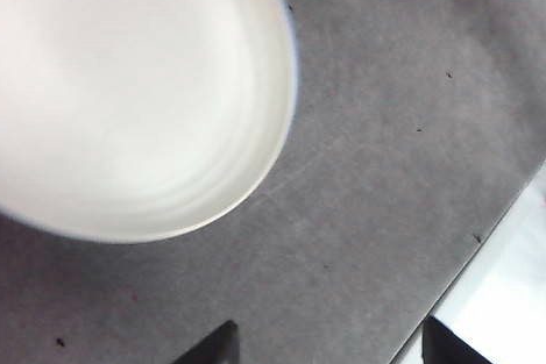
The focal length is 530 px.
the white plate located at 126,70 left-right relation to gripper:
Left
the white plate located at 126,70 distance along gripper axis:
18.5 centimeters
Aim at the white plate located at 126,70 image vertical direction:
Up
